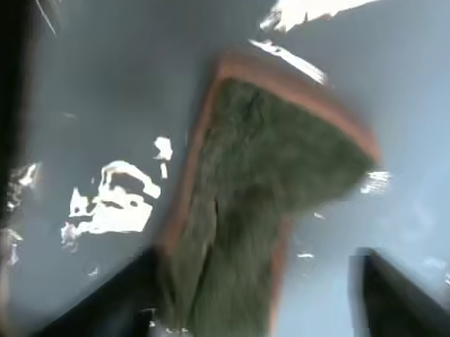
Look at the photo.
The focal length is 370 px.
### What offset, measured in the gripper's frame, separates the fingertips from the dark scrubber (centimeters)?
right 0.8 centimeters, up 2.1 centimeters, forward 2.2 centimeters

